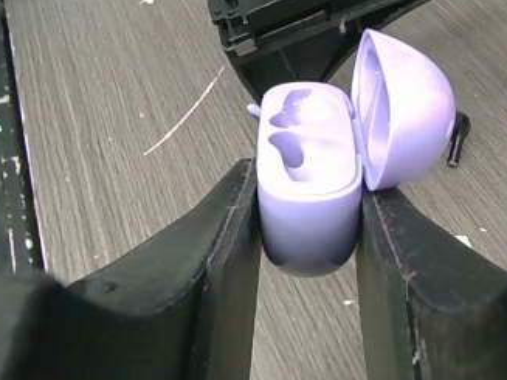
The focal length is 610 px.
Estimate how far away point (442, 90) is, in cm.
11.5
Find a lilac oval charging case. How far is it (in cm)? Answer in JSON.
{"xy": [327, 145], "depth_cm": 12.3}
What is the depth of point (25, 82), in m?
0.391
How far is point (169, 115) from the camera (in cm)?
36.3
